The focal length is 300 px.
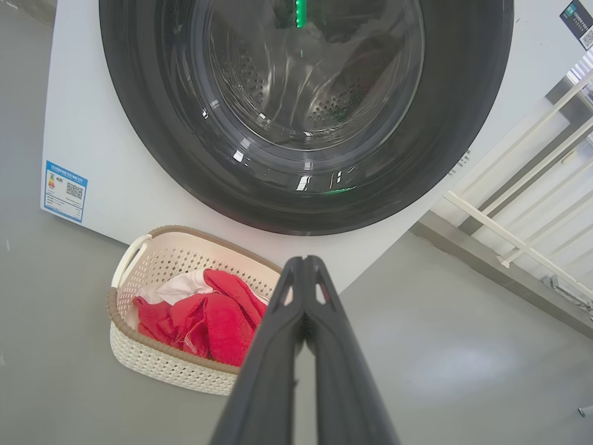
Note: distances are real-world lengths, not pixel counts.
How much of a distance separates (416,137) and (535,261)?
6.721 ft

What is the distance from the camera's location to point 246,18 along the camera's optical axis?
0.42 metres

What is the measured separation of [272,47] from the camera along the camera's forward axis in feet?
1.44

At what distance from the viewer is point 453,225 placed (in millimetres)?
1833

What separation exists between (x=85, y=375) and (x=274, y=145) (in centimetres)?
45.6

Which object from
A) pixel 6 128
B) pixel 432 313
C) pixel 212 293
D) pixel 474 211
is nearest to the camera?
pixel 212 293

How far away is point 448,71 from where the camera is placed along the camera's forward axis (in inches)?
14.89

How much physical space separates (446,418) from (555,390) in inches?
32.74

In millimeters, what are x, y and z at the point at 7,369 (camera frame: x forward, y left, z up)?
(395, 396, -201)

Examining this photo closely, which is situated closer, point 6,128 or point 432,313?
point 6,128

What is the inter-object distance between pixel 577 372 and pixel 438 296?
1011 millimetres

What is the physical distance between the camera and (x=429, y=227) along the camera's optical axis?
155.6 cm

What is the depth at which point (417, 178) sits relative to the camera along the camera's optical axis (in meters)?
0.45

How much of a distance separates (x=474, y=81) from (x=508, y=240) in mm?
1762

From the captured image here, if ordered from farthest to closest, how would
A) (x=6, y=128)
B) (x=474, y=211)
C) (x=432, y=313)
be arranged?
(x=474, y=211), (x=432, y=313), (x=6, y=128)

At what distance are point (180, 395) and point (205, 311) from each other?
0.487ft

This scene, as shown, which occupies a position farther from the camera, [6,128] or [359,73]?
[6,128]

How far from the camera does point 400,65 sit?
1.321ft

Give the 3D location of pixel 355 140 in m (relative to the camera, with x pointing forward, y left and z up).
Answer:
(0.483, -0.095, 0.129)

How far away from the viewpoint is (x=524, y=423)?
0.90 metres

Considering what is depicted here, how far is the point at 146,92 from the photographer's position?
40.2 cm

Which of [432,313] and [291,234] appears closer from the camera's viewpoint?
[291,234]

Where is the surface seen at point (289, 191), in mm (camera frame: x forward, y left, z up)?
(488, 10, 48)
